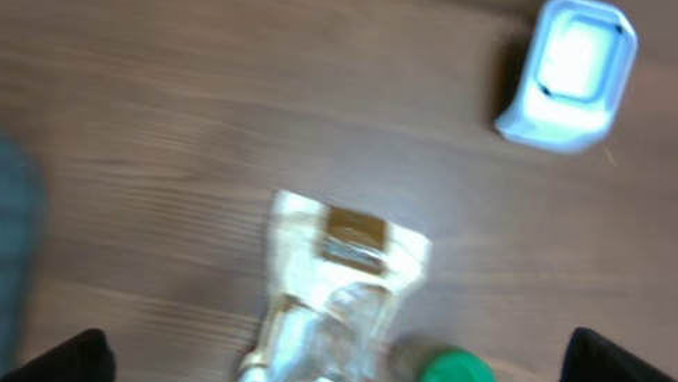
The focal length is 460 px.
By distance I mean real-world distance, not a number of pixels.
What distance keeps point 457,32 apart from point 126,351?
506 mm

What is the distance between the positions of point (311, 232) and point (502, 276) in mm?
207

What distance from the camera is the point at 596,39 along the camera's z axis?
0.438m

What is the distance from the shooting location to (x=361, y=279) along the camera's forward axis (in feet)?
1.392

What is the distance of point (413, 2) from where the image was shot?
511 mm

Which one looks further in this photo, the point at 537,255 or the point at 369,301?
the point at 537,255

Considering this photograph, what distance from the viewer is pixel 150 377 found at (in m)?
0.404

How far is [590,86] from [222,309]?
41.0 cm

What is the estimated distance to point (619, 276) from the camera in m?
0.500

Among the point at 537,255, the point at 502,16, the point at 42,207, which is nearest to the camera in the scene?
the point at 42,207

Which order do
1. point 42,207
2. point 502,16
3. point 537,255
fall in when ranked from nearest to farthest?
1. point 42,207
2. point 537,255
3. point 502,16

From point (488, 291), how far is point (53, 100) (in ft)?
1.560

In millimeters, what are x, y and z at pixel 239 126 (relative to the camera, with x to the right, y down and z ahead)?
(-101, -65, 456)

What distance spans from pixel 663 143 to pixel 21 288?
0.684 metres

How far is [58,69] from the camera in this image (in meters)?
0.434

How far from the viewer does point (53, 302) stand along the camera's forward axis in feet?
1.312

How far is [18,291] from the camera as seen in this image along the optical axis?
0.381 metres

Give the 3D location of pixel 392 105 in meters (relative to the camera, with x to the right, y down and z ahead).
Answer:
(0.056, -0.090, 0.487)

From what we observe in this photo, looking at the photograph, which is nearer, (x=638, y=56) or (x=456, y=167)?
(x=456, y=167)

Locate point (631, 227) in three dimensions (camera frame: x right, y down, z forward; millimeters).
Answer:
(319, 40, 512)

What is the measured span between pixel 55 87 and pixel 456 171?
41.5 cm

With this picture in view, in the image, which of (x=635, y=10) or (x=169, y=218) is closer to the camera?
(x=169, y=218)

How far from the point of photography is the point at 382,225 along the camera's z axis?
1.507 feet
